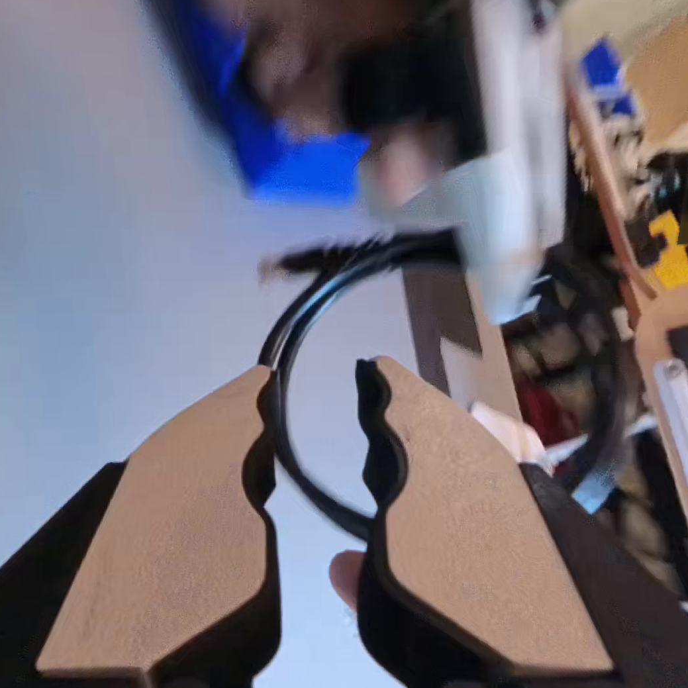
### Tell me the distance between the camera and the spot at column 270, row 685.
23.5 cm

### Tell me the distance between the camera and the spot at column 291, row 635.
25.5 cm

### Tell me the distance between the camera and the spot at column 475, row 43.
14.5 cm

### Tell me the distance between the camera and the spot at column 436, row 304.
52.8 cm

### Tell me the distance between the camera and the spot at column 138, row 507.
8.1 cm

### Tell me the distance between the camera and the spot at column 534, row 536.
7.8 cm

